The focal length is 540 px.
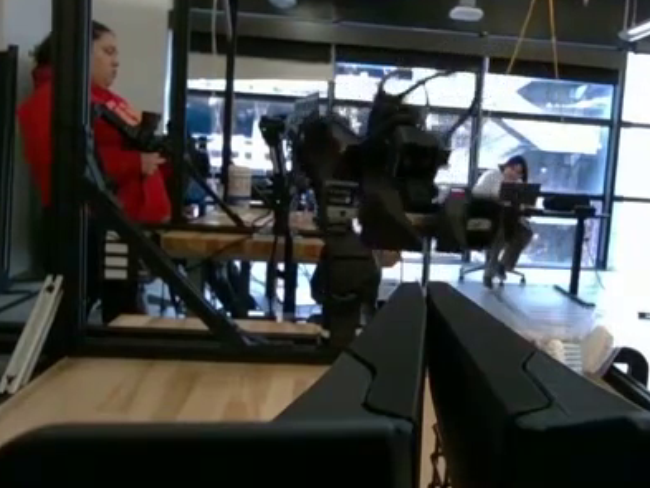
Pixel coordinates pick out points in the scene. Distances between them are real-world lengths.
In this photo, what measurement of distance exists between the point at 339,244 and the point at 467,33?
13.607ft

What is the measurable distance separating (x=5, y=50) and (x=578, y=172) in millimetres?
4274

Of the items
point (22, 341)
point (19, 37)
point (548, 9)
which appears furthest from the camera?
point (548, 9)

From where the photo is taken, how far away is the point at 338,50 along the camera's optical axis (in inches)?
171.97

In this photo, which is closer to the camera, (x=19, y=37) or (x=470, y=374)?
(x=470, y=374)

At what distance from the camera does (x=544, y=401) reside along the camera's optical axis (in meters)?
0.060

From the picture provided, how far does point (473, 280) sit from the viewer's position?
4468mm

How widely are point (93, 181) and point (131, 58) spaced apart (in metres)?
3.278

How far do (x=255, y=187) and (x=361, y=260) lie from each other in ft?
6.034

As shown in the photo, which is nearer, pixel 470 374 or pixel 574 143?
pixel 470 374

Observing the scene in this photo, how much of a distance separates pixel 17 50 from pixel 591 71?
4.246 meters

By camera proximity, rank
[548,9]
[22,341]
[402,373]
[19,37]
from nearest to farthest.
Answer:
[402,373], [22,341], [19,37], [548,9]

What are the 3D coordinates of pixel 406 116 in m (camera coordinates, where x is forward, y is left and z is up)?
(0.526, -0.081, 0.127)

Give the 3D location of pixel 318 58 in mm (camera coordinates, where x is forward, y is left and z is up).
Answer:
(4377, 50, 1516)

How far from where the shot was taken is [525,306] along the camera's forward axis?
12.473 ft

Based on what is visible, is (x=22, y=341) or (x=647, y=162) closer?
(x=22, y=341)

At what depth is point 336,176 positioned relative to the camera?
20.54 inches

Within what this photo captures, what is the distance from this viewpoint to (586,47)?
4296 mm

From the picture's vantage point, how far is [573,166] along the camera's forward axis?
4.472 metres

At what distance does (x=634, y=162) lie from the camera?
4431 mm

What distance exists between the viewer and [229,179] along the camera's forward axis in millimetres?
2513

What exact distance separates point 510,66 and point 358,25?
1319 mm

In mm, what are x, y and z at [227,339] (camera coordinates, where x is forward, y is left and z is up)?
(743, 128, -127)
